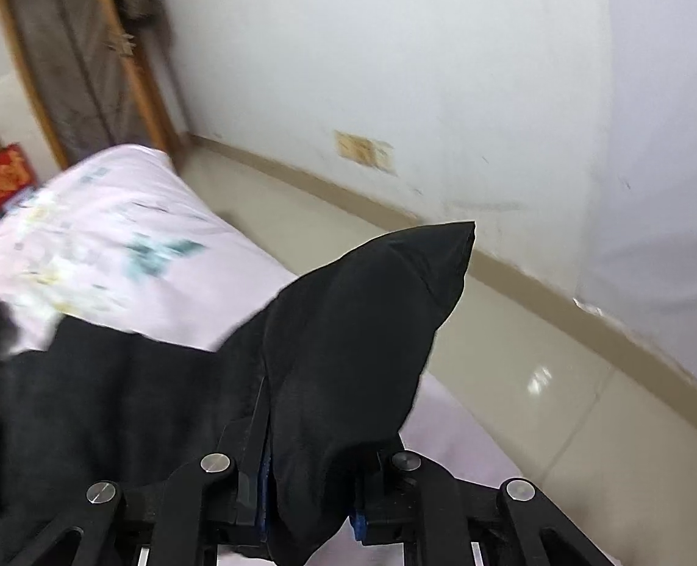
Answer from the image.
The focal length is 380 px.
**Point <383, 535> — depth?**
It's about 6.5 cm away.

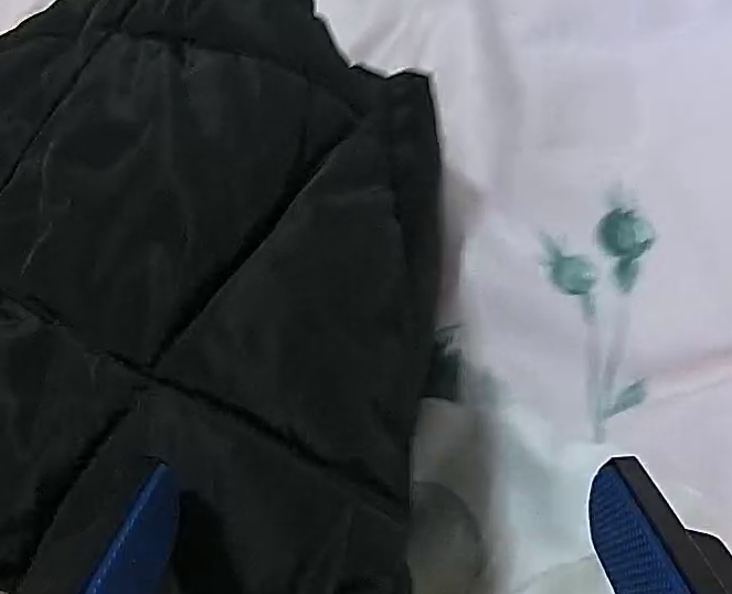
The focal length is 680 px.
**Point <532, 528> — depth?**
It's about 17.4 cm away.

